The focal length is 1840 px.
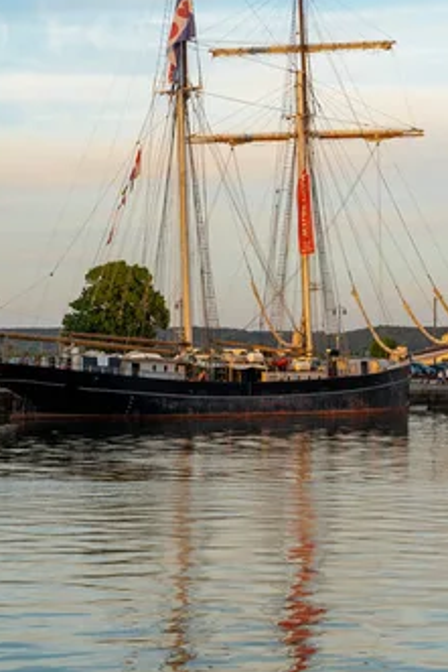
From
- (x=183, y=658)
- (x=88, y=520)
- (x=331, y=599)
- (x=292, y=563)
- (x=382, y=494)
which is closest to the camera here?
(x=183, y=658)

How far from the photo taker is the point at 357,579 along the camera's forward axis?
2711 centimetres

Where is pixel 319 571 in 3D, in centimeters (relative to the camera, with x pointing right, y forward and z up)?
(147, 2825, -363)

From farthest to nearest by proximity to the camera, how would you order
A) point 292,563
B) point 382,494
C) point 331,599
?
point 382,494, point 292,563, point 331,599

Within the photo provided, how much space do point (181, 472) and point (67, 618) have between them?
113 feet

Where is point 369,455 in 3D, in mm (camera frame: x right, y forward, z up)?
(5605, 70503, -4594)

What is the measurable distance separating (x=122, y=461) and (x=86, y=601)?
39198 millimetres

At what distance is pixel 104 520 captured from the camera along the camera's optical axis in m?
38.3

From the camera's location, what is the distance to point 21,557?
3040 cm

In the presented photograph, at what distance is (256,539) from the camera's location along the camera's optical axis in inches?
1353

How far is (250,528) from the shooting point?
36652 mm

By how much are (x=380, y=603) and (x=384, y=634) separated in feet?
9.77

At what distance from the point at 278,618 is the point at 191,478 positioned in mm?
31390

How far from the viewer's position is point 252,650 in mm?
19827

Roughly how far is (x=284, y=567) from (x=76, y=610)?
6400 millimetres

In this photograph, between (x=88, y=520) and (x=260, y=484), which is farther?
(x=260, y=484)

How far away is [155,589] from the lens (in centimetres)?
2561

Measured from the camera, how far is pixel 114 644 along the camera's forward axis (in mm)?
20138

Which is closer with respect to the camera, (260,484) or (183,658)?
(183,658)

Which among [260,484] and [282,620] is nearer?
[282,620]

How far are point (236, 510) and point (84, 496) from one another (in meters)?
5.67

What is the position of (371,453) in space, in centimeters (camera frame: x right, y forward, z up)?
(582, 7219, -462)

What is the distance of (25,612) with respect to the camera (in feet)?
75.2
